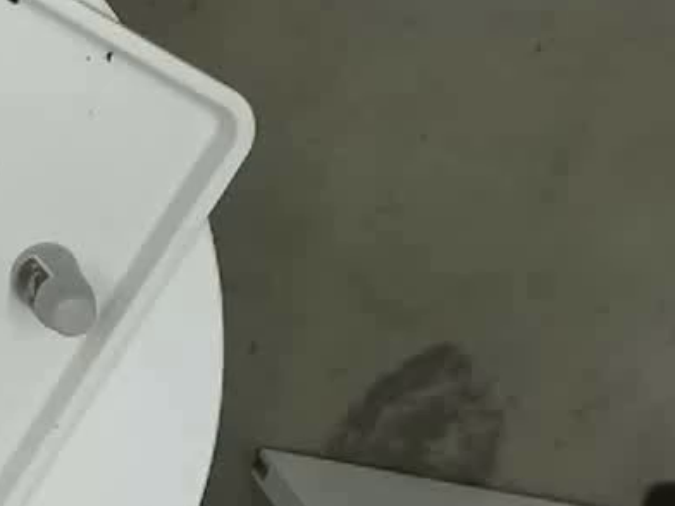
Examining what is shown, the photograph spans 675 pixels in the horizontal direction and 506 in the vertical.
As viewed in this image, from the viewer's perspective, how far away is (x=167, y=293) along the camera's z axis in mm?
842

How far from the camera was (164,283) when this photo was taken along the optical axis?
2.707 ft

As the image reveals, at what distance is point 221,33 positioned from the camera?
1553mm

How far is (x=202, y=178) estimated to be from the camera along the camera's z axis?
81.3 cm

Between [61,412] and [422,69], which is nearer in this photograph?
[61,412]

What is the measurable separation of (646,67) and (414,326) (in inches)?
17.47

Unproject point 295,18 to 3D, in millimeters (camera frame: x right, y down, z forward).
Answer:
(-56, -281, 1585)

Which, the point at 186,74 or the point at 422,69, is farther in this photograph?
the point at 422,69

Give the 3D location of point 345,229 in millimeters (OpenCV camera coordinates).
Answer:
(6, -30, 1731)

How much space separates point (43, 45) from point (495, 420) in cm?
133.4

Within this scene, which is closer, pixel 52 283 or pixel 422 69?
pixel 52 283

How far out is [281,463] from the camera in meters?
1.78

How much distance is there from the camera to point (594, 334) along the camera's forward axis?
6.478 feet

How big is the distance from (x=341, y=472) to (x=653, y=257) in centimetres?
53.9

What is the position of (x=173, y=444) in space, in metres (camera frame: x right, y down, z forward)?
(-0.115, 0.135, 0.888)

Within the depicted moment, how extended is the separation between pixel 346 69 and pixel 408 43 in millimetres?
84

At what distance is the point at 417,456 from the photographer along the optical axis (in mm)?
1934

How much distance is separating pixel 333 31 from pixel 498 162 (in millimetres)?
314

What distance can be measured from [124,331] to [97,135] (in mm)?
132

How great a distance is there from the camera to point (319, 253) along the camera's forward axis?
172.9 centimetres

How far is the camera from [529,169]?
181.1 centimetres
